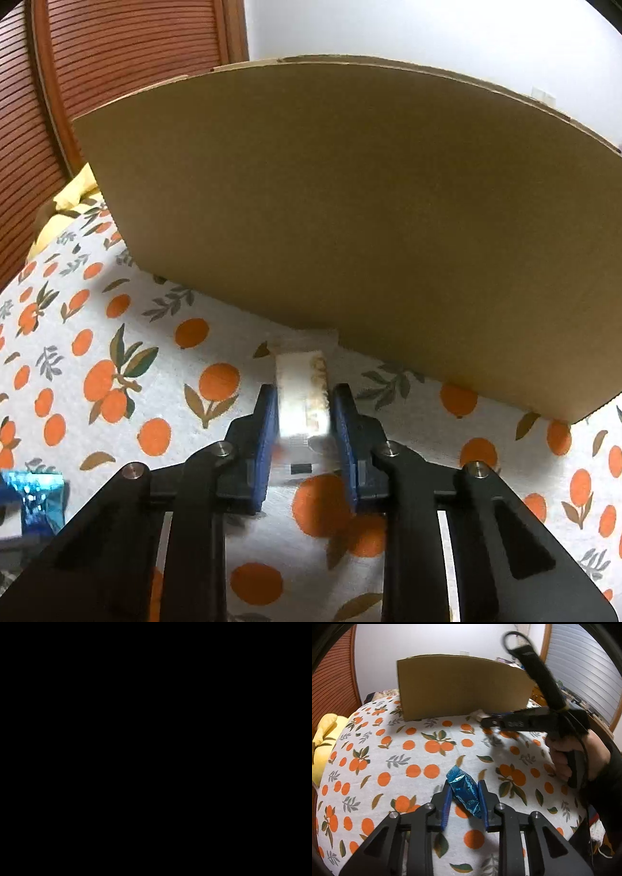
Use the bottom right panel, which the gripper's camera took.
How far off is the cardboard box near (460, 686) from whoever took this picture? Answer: Roughly 7.4 inches
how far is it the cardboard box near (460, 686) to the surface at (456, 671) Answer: Roughly 1.2 inches
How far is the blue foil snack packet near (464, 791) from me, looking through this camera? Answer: Roughly 4.1 inches
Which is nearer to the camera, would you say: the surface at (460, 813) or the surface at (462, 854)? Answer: The surface at (462, 854)
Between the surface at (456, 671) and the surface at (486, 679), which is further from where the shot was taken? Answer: The surface at (486, 679)
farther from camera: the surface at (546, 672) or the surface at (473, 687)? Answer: The surface at (473, 687)
